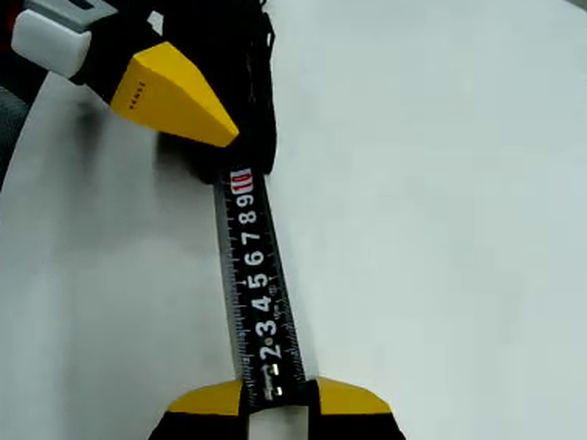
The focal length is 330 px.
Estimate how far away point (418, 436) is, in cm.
11.3
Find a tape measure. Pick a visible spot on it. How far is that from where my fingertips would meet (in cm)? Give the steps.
Where the fingertips would meet: pixel (289, 367), depth ~ 12.5 cm
Tape measure: pixel (260, 312), depth ~ 11.8 cm
Ahead = object depth - fingertip depth = 11.8 - 12.5 = -0.7 cm
Right of the fingertips ~ -1.1 cm
Down from the fingertips ~ -2.7 cm
Total distance = sqrt(ahead**2 + right**2 + down**2) = sqrt((-0.7)**2 + (-1.1)**2 + (-2.7)**2) = 3.0 cm
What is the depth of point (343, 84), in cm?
20.1
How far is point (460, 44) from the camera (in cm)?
23.0
